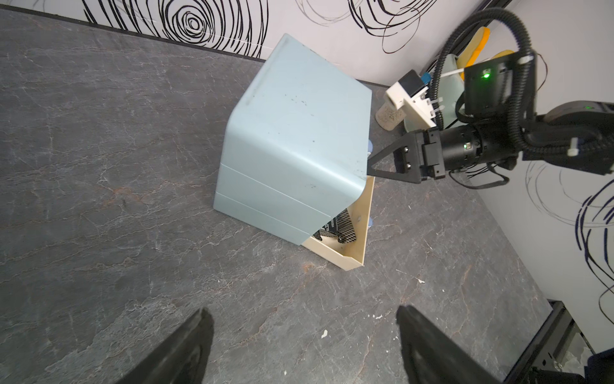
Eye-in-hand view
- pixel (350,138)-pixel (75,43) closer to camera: pixel (350,138)
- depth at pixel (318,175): 19.0 cm
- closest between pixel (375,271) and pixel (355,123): pixel (355,123)
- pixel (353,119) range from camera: 23.8 cm
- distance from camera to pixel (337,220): 36.1 cm
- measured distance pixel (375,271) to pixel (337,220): 10.5 cm
